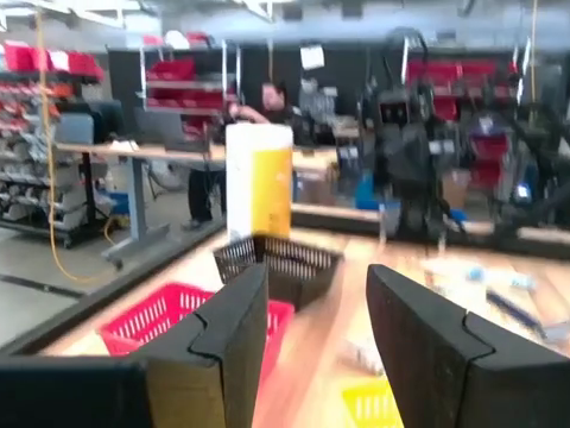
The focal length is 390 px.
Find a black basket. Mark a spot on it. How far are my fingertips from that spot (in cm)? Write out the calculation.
Where the fingertips would meet: at (320, 285), depth: about 11.0 cm
Black basket: at (301, 263), depth: about 57.1 cm
Ahead = object depth - fingertip depth = 57.1 - 11.0 = 46.1 cm
Right of the fingertips: about 1.4 cm
Down from the fingertips: about 4.8 cm
Distance = sqrt(ahead^2 + right^2 + down^2) = sqrt(46.1^2 + 1.4^2 + 4.8^2) = 46.4 cm
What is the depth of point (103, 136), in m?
2.541
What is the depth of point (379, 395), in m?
0.280
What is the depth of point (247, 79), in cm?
413.4
